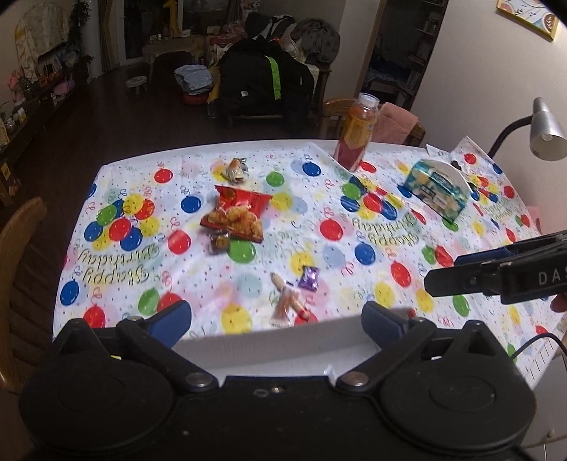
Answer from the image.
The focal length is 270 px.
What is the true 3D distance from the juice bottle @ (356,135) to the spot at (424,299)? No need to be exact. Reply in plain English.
About 36 cm, straight-line.
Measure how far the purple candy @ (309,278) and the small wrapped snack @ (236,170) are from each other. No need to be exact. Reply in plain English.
Somewhere around 25 cm.
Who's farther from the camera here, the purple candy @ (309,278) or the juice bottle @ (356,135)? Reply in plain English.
The juice bottle is the farther one.
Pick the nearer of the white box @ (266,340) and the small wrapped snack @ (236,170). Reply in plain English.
The white box is in front.
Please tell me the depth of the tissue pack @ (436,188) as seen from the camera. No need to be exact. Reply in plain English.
Roughly 52 cm.
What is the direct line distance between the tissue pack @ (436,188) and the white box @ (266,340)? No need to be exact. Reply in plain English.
About 52 cm apart.
